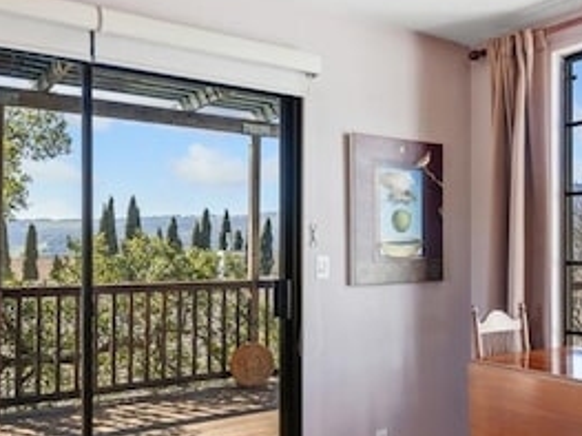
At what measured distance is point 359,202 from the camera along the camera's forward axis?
3442 millimetres

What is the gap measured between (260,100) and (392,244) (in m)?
1.03

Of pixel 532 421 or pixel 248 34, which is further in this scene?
pixel 248 34

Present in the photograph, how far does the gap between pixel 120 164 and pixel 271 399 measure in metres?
1.39

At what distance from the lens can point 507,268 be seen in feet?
11.4

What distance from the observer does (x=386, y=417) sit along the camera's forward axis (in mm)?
3479

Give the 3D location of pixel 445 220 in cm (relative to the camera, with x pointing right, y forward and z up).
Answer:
(92, 377, -2)

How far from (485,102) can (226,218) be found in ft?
5.45

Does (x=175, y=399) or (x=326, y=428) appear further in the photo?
(x=175, y=399)

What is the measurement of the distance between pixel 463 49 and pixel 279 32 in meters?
1.25

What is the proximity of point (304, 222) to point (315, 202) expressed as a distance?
12cm

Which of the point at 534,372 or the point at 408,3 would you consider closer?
the point at 534,372

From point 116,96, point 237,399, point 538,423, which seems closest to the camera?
point 538,423

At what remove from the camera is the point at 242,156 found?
11.2 feet

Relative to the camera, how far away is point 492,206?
3.51 meters

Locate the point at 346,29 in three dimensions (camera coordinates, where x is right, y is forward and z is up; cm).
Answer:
(31, 348, 97)

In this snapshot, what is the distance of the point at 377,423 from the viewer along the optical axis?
3.45 meters

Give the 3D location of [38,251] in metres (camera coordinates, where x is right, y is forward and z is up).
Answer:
(-1.10, 3.11, -0.16)

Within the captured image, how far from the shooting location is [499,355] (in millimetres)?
2997

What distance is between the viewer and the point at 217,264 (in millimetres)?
3497

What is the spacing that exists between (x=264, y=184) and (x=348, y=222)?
0.47 m

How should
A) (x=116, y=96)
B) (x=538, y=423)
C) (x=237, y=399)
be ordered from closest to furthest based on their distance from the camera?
(x=538, y=423) → (x=116, y=96) → (x=237, y=399)

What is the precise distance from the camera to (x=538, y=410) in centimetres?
243
